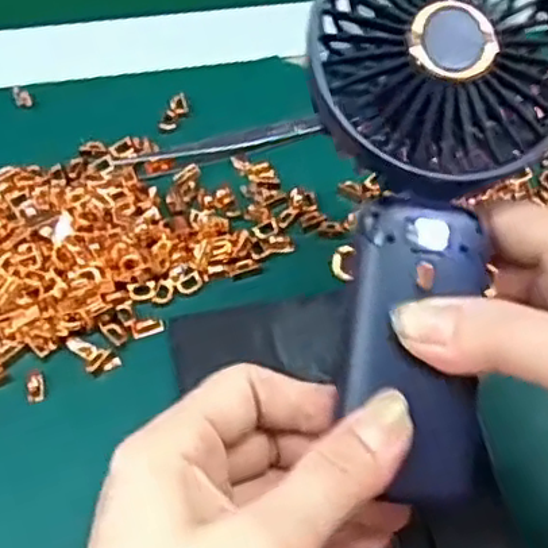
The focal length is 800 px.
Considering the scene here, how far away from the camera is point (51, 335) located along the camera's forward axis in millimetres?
354

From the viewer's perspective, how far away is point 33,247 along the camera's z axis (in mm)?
370

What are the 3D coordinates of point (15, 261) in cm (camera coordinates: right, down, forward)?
(-11.1, -0.5, 36.8)

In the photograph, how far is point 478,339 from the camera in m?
0.226

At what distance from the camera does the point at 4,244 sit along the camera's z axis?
373 mm

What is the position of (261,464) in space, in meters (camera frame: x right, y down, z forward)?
(-0.004, 0.062, 0.260)

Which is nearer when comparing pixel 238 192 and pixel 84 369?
pixel 84 369

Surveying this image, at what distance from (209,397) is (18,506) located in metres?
0.130

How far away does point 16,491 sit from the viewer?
0.333 metres

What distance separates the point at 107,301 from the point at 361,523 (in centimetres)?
16.0

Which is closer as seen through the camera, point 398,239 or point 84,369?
point 398,239

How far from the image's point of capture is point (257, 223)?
389 mm

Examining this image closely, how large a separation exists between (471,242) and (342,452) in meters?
0.079

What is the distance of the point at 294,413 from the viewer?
0.254 metres

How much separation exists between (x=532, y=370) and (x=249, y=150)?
22.8 cm

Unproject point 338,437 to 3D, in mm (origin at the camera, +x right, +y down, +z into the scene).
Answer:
(18, 46, 224)

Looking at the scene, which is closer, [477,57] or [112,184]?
[477,57]

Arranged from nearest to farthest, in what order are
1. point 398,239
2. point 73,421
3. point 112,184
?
point 398,239 < point 73,421 < point 112,184

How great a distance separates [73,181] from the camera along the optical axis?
0.398 m

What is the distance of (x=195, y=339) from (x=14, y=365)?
76 mm

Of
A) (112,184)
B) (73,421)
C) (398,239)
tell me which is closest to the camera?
(398,239)

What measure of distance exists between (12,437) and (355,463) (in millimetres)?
178

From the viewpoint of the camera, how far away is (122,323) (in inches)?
14.21
